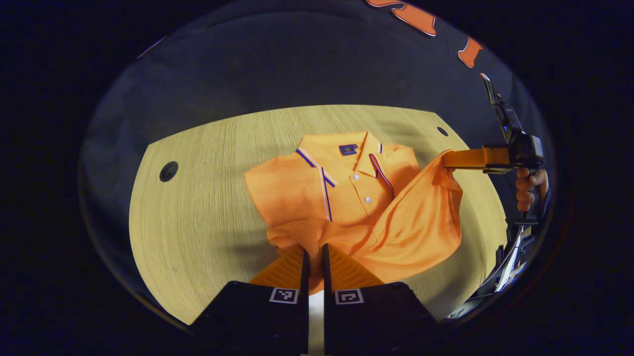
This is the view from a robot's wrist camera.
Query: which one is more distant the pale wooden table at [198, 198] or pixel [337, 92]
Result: pixel [337, 92]
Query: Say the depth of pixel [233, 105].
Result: 309 millimetres
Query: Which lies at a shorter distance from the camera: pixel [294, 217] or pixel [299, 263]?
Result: pixel [299, 263]
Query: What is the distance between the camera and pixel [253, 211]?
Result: 235 millimetres
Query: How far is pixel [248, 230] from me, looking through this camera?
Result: 218 millimetres
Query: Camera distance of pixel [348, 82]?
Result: 343 millimetres
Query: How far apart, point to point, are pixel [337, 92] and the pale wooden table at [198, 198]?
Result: 444 millimetres
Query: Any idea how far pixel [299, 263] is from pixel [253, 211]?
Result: 154 millimetres
